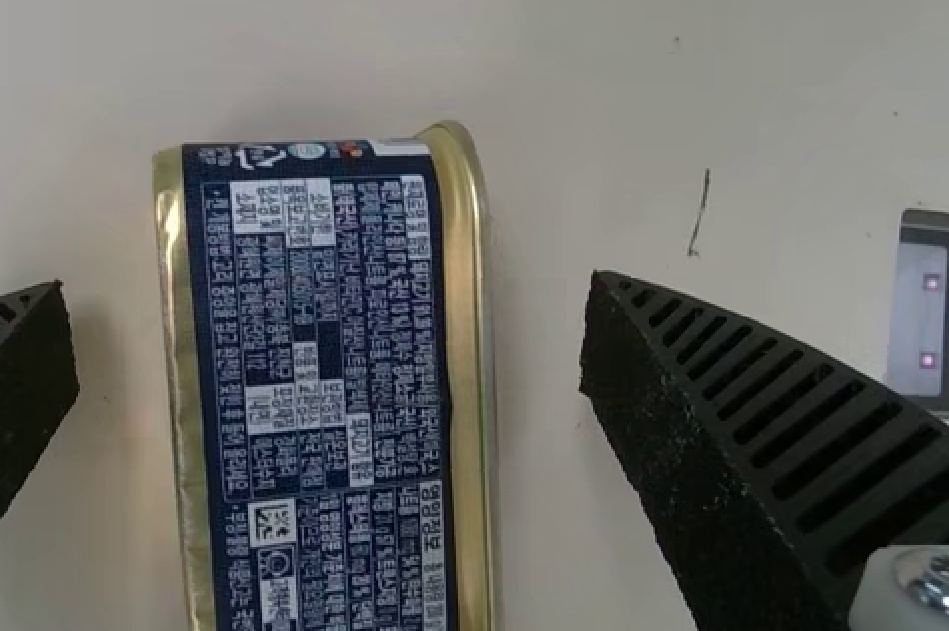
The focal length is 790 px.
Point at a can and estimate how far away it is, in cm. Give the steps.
Pixel: (324, 264)
Edges: (170, 426), (495, 400)
Apparent size = √((495 - 170)² + (426 - 400)²) = 326 px
Real size ≈ 5.2 cm
Distance = focal length × real size / apparent size = 790 × 5.2 / 326 = 12.6 cm
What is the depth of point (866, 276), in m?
0.22
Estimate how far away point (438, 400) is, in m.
0.12
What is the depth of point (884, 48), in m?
0.22
